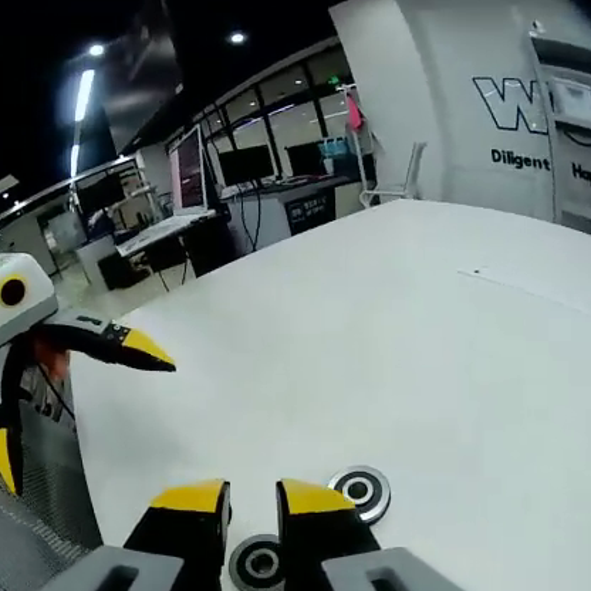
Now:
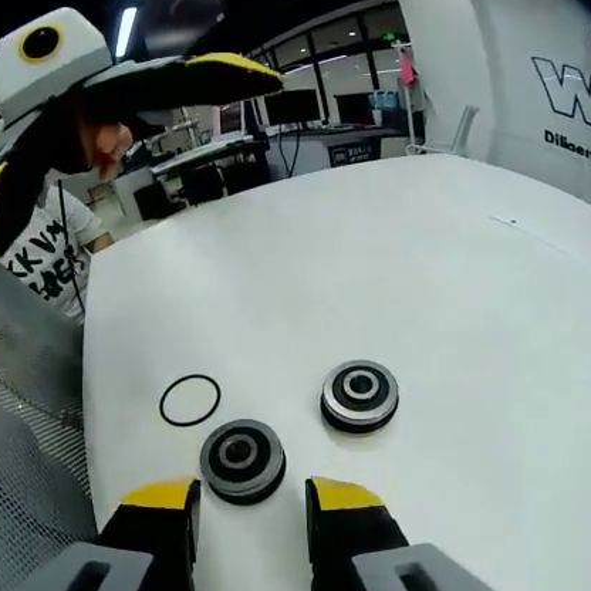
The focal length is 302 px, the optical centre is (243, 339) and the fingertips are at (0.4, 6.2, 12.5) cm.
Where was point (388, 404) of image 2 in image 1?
[383, 502]
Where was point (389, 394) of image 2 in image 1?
[382, 493]
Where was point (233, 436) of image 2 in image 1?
[257, 550]
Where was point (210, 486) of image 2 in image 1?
out of view
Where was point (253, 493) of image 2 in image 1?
out of view
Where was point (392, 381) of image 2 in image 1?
[384, 481]
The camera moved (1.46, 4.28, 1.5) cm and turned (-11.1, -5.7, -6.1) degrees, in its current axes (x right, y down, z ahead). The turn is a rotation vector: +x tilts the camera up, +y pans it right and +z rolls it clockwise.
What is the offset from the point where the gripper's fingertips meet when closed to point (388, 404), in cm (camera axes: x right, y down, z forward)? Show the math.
Match in image 1: (383, 502)
Lens distortion: too large to triangulate
Depth ≈ 13.9 cm
Right of the camera ≈ 7.4 cm
Down from the camera ≈ 3.3 cm
From the fingertips = (right, down, depth) − fingertips = (7.4, 3.3, 13.9) − (0.4, 6.2, 12.5) = (7.0, -2.9, 1.4) cm
Would closing now pinch that exact spot? no
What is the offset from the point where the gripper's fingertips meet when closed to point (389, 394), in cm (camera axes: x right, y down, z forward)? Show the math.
Match in image 1: (382, 493)
Lens distortion: too large to triangulate
Depth ≈ 14.3 cm
Right of the camera ≈ 7.7 cm
Down from the camera ≈ 2.9 cm
From the fingertips = (right, down, depth) − fingertips = (7.7, 2.9, 14.3) − (0.4, 6.2, 12.5) = (7.3, -3.3, 1.8) cm
Would closing now pinch that exact spot? no
